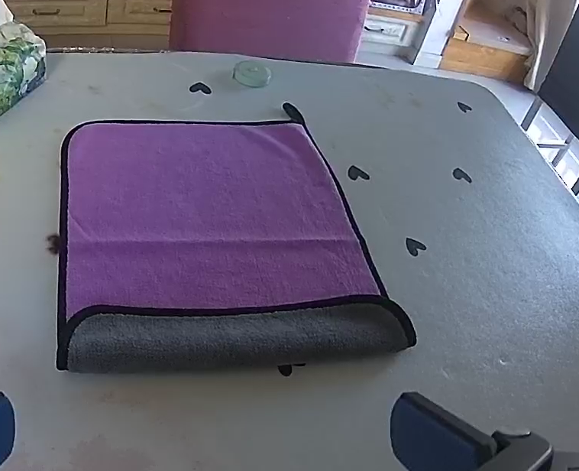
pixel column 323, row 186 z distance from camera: 61.3 cm
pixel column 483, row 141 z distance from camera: 79.7 cm
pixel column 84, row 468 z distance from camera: 34.6 cm
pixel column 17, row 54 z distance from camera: 55.0 cm
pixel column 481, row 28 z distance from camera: 274.4 cm
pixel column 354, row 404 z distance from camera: 44.3 cm
